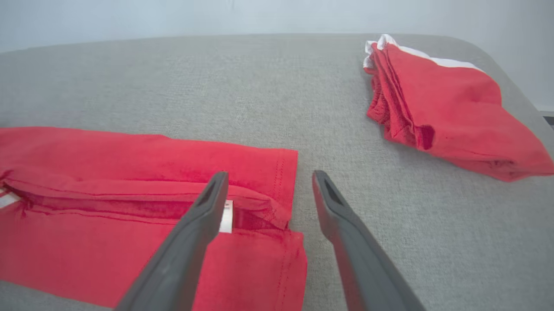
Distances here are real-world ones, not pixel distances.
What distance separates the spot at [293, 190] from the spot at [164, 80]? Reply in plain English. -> Around 23.6 cm.
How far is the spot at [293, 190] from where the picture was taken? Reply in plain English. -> 18.4 cm.
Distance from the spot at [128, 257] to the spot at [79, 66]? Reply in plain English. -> Roughly 33.7 cm in a straight line.
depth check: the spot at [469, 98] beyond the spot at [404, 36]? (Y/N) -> N
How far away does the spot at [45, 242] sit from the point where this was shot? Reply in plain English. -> The depth is 17.1 cm.
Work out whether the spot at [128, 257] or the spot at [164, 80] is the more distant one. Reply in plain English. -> Farther: the spot at [164, 80]
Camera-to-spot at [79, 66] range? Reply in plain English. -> About 31.7 cm from the camera.
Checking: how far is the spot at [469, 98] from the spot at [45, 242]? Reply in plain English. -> roughly 42.7 cm
